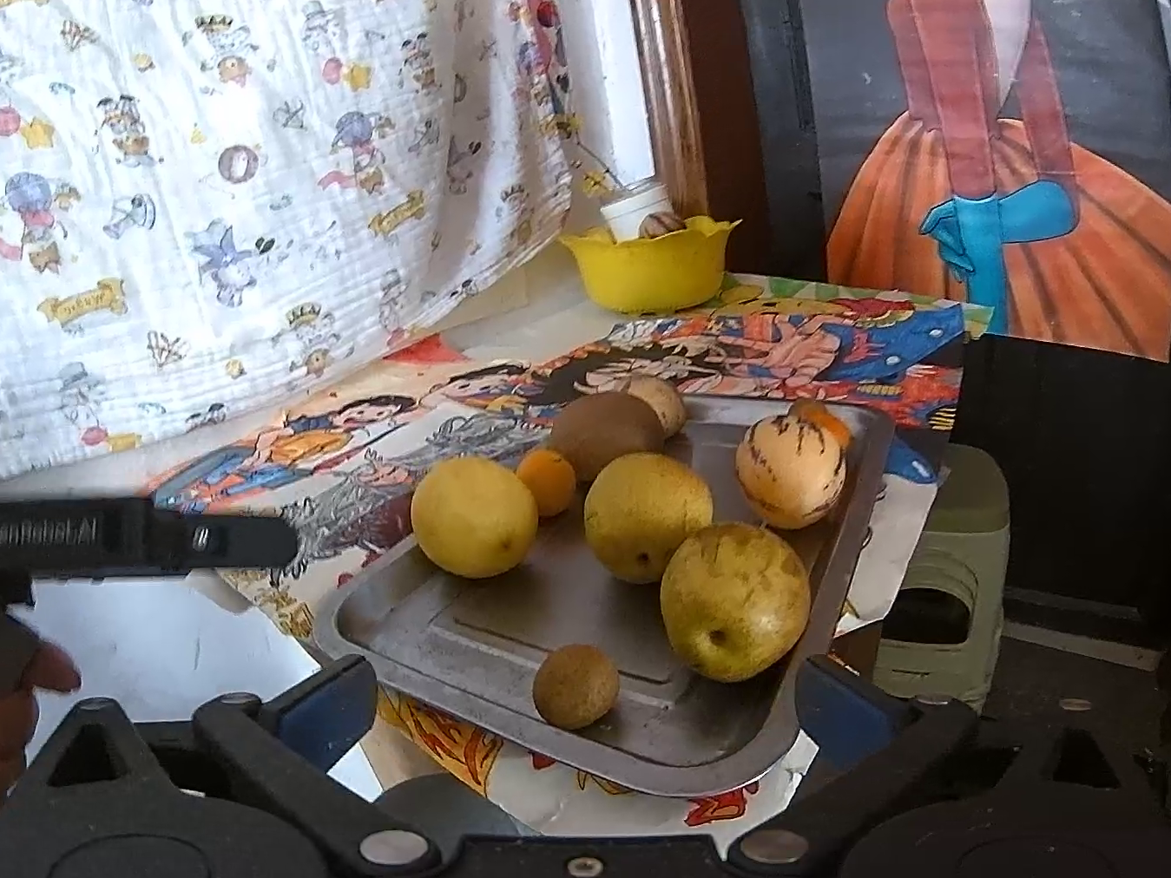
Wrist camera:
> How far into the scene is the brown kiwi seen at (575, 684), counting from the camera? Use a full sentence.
Looking through the camera, the brown kiwi seen at (575, 684) is about 204 millimetres away.
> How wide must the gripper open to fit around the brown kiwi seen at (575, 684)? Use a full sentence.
To grasp the brown kiwi seen at (575, 684), the gripper must open about 29 millimetres.
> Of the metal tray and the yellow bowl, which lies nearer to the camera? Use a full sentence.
Of the metal tray and the yellow bowl, the one in front from the camera's view is the metal tray.
